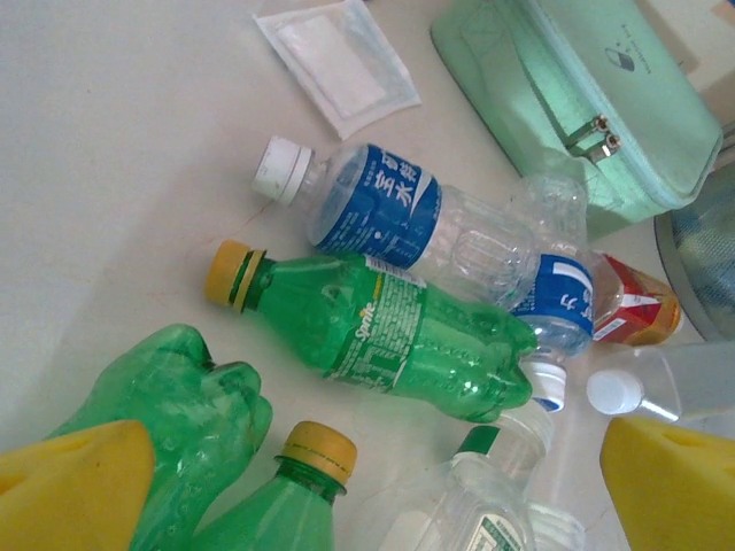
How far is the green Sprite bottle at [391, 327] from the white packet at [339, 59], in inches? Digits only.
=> 8.5
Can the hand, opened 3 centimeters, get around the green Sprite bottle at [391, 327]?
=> No.
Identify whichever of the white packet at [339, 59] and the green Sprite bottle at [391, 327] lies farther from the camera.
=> white packet
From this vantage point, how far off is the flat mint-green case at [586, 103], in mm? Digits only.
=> 331
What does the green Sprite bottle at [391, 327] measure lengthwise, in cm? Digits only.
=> 15.1
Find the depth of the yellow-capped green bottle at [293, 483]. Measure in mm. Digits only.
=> 173
